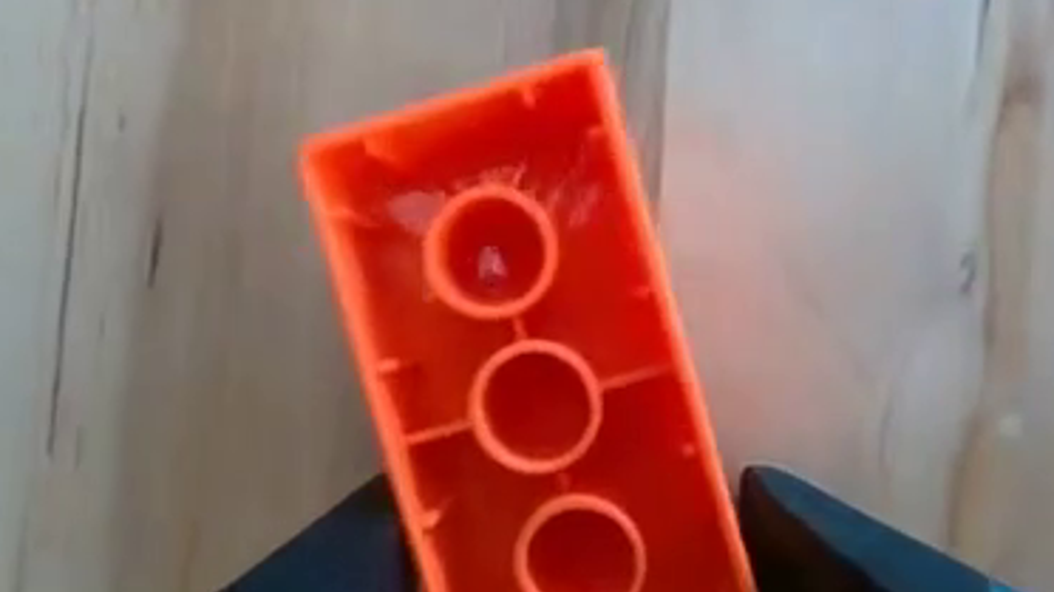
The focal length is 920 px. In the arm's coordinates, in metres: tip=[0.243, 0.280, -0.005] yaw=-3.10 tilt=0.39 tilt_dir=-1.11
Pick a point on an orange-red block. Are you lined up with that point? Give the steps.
Orange-red block: at (536, 406)
Where the gripper would land: (595, 507)
Error right in the picture ≈ -0.004 m
Error up in the picture ≈ 0.013 m
Picture right, in the arm's axes = (cos(yaw), sin(yaw)) = (cos(-3.10), sin(-3.10)) = (-0.999, -0.042)
Picture up, in the arm's axes = (-sin(yaw), cos(yaw)) = (0.042, -0.999)
Move = error right × picture right + error up × picture up = -0.004 × (-0.999, -0.042) + 0.013 × (0.042, -0.999) = (0.005, -0.013) m
Target = tip + move = (0.243, 0.280) + (0.005, -0.013) = (0.248, 0.267) m
Length of the move = √(0.005² + (-0.013)²) = 0.014 m
Lined up (within 0.02 m)? 0.014 < 0.02, so yes
